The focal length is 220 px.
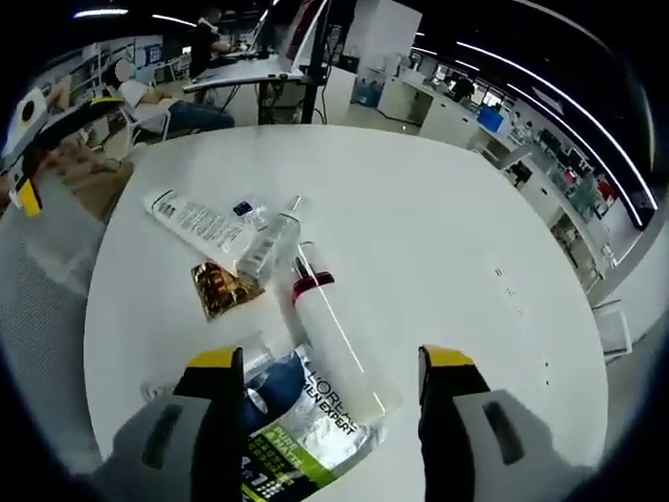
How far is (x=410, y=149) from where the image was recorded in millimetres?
507

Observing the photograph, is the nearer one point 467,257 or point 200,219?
point 200,219

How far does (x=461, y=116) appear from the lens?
1774mm

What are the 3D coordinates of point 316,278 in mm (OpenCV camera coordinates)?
(-14, 23, 185)

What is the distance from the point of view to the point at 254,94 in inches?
51.25

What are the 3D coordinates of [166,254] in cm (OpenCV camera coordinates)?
(-19.2, 0.4, 20.3)

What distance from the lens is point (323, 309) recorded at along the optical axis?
0.172 m

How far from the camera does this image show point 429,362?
3.32 inches

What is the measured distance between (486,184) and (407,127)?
301.3 centimetres

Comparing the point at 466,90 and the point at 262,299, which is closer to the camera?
the point at 262,299

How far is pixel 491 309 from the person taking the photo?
24.5 cm

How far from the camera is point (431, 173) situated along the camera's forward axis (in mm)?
446

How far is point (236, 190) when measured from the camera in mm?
285

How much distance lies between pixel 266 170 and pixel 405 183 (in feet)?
0.818

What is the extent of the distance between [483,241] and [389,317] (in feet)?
0.863

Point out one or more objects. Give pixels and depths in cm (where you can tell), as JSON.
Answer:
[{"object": "gold sachet", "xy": [216, 284], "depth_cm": 19.5}, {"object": "round white table", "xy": [450, 241], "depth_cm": 31.0}, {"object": "red collar", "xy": [313, 283], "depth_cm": 18.1}, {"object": "black-and-green pouch", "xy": [297, 435], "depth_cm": 12.7}, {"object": "clear bottle", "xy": [270, 243]}, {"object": "long white tube", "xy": [197, 222], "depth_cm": 21.0}]

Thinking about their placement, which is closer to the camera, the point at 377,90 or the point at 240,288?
the point at 240,288

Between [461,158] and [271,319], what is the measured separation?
0.730 meters
